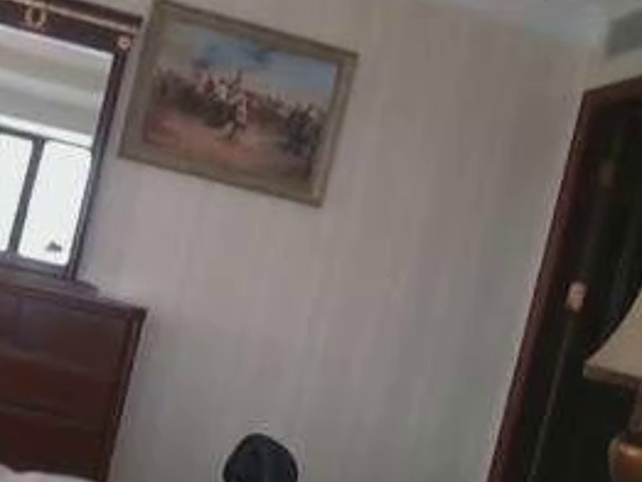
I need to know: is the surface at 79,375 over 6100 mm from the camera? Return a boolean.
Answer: False
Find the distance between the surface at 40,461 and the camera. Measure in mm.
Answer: Roughly 3014 mm.
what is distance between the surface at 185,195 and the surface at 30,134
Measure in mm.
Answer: Roughly 613 mm.
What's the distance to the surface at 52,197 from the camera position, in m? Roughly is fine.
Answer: Roughly 3.48 m.
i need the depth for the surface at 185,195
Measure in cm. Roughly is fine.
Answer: Roughly 365 cm.
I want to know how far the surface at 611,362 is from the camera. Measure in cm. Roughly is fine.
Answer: Roughly 271 cm.
